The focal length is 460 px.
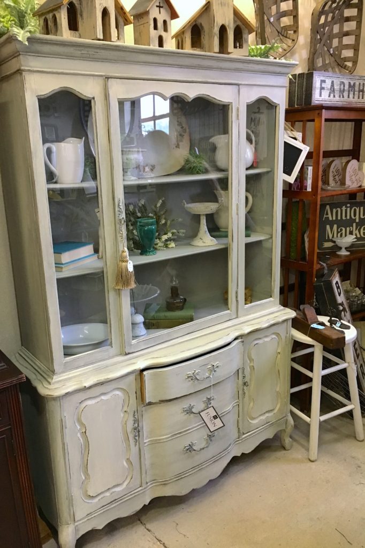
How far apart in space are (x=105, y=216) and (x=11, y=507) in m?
0.98

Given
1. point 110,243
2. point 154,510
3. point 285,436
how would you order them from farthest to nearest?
point 285,436
point 154,510
point 110,243

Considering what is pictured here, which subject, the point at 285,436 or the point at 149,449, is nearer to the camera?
the point at 149,449

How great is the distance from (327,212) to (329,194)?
0.27 metres

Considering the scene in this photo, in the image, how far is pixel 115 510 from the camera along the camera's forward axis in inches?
66.9

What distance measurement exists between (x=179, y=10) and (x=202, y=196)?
2.90 feet

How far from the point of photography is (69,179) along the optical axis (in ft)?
4.82

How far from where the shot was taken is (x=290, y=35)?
2281 millimetres

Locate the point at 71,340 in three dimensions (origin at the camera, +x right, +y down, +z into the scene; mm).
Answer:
(-376, 227, 1557)

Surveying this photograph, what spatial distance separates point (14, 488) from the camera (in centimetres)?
146

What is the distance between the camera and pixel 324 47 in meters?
2.39

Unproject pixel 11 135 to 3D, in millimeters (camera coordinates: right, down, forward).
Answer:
(-535, -433, 1431)

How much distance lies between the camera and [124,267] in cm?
156

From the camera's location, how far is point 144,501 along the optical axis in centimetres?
177

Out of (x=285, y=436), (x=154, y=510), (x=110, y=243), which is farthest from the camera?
(x=285, y=436)

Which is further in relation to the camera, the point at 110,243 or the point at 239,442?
the point at 239,442

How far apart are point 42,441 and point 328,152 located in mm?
2148

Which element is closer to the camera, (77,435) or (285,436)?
(77,435)

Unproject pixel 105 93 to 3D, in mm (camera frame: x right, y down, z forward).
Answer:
(-238, -558, 1417)

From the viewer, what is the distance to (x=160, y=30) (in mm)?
1526

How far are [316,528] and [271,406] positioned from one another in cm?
53

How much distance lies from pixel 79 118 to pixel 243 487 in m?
1.65

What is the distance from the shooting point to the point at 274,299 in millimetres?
2111
